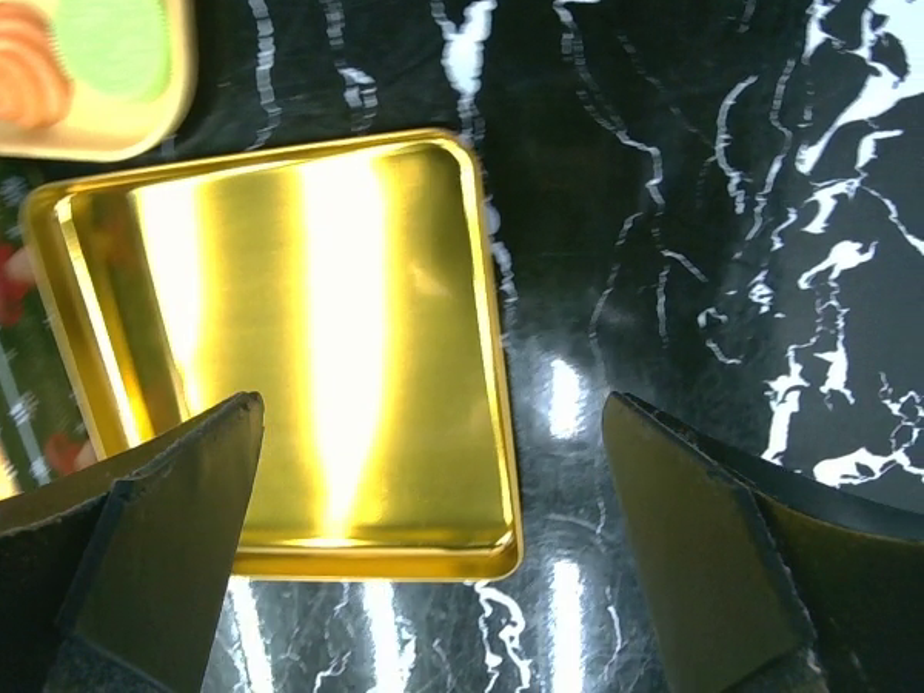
**Please check if the fingers are aligned to the yellow tray at <316, 276> within 4 cm.
(A) Yes
(B) No**
(B)

**Lateral shift needed to align the end effector with the orange cookie at <5, 65>?
(A) left: 14.5 cm
(B) right: 14.5 cm**
(A)

**6 cm forward along the gripper axis — would that still leave it short of the orange cookie at <5, 65>?
(A) Yes
(B) No**
(A)

**Approach-axis distance from fingertips to the yellow tray at <316, 276>, please.
(A) 3.8 cm
(B) 7.9 cm**
(B)

